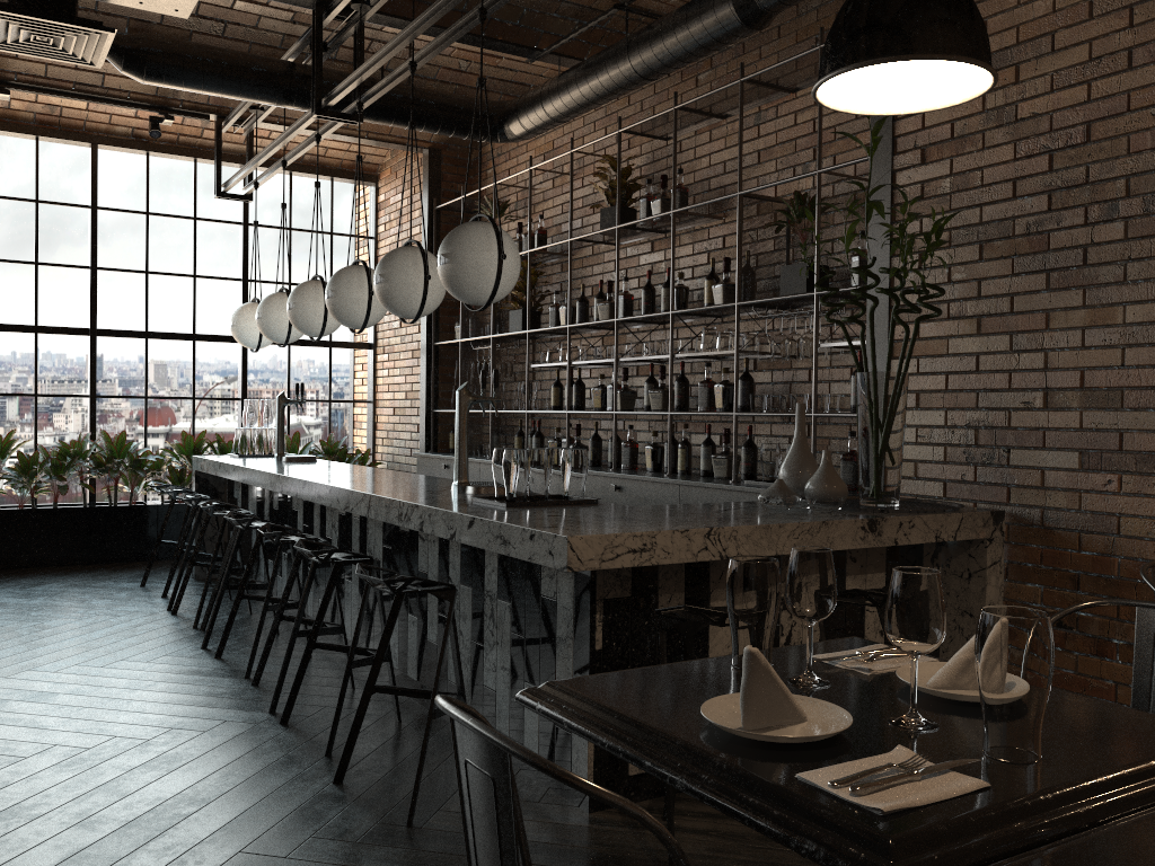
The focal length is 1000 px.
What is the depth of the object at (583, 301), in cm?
680.5
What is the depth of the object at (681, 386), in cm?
584.6
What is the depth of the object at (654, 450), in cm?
607.0
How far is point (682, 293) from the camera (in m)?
5.808
